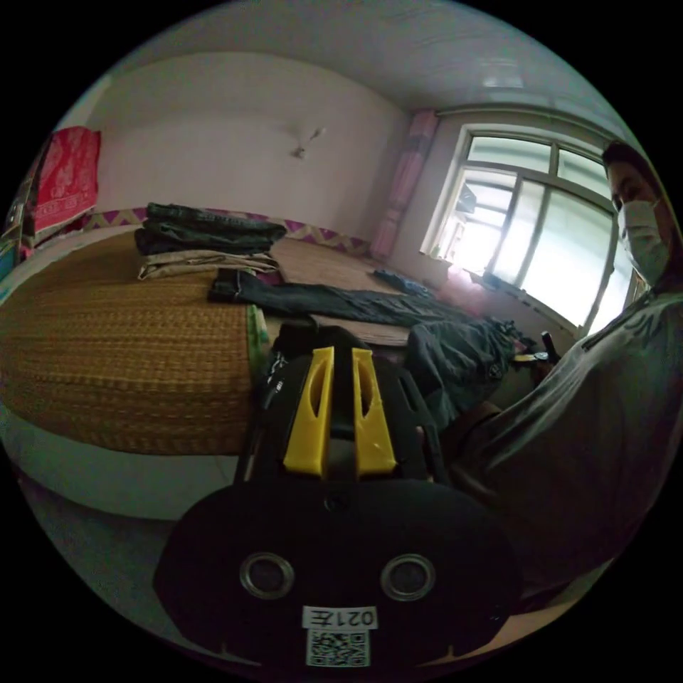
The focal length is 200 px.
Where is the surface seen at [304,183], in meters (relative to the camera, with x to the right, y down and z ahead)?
(-0.527, -2.074, 2.054)

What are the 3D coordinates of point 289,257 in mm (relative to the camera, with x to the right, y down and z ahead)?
(-322, -508, 1064)

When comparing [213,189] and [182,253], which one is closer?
[182,253]

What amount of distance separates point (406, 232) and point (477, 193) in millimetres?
1297

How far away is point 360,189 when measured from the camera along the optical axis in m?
2.362

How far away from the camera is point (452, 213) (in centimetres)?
212.2

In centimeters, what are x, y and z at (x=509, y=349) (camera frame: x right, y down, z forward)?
(85.4, 2.0, 84.8)

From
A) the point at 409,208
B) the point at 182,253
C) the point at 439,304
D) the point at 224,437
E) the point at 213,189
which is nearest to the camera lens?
the point at 224,437

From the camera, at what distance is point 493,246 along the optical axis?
1862 mm

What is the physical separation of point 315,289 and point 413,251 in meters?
2.332

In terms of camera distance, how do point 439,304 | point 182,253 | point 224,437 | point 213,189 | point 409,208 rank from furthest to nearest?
point 409,208, point 213,189, point 439,304, point 182,253, point 224,437

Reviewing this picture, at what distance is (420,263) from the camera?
94.11 inches

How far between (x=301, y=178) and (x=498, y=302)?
2721 millimetres

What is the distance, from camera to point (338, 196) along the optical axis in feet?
7.634

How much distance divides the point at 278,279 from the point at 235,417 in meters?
0.561

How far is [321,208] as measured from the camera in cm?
235.9

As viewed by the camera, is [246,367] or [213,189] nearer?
[246,367]

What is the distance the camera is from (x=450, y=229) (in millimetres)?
2224

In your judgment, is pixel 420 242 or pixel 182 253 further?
pixel 420 242

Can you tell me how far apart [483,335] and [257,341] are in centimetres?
86.6

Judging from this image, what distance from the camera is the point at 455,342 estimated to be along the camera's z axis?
24.73 inches

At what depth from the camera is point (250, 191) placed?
6.064 feet

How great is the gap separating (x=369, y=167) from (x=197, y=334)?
320.3cm
